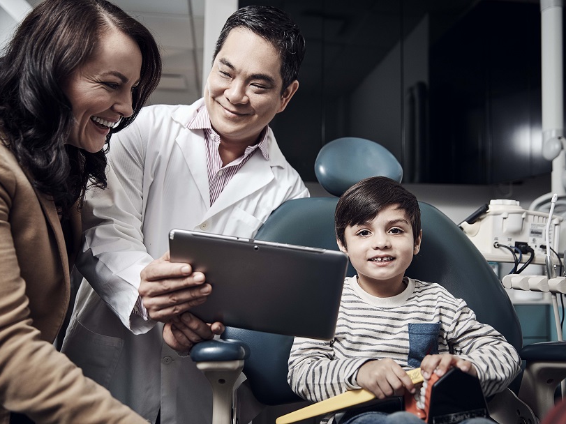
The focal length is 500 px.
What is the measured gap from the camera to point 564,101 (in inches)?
103

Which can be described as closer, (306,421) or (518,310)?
(306,421)

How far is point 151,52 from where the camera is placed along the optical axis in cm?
108

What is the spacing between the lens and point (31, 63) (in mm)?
852

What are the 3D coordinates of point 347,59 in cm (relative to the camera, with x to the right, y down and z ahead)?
(36, -86, 281)

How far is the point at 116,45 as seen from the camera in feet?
3.05

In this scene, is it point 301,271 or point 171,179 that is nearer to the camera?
point 301,271

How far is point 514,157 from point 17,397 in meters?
2.83

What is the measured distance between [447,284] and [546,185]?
2416 millimetres

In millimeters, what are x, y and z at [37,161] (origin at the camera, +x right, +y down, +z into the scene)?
(-408, -84, 823)

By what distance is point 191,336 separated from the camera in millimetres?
1013

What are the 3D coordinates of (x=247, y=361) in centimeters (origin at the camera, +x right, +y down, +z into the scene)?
(-8, 34, 114)

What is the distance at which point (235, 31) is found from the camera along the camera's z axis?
1.35 metres

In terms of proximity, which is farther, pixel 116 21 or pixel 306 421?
pixel 306 421

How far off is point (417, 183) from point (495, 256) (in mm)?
1121

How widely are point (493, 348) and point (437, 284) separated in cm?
20

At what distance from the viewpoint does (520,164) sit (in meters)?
2.85

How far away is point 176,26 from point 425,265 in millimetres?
2984

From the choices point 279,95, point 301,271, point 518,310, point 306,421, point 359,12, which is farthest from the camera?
point 359,12

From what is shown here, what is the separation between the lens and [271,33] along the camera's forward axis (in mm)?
1338

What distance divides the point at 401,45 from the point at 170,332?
234cm

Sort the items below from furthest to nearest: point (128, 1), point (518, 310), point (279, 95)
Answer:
point (128, 1) → point (518, 310) → point (279, 95)

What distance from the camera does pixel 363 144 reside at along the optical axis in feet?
4.53
